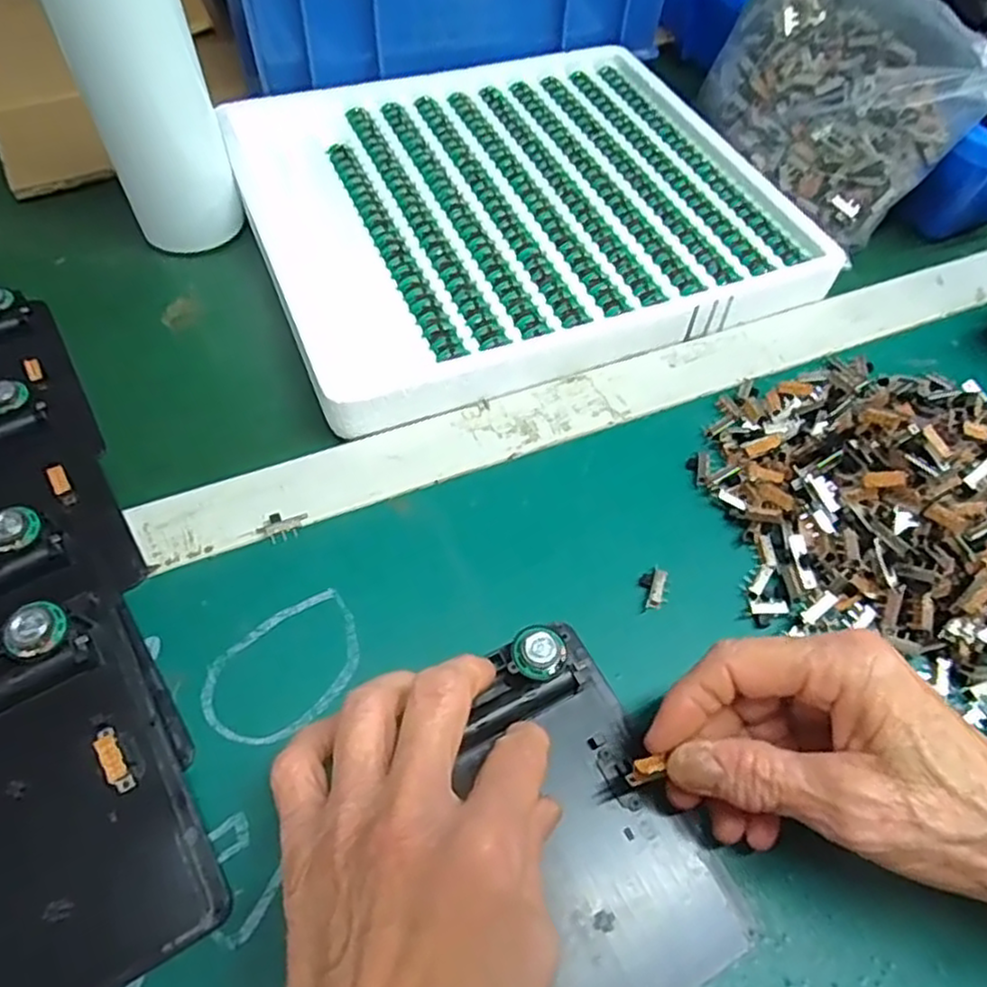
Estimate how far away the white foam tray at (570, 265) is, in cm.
45.3
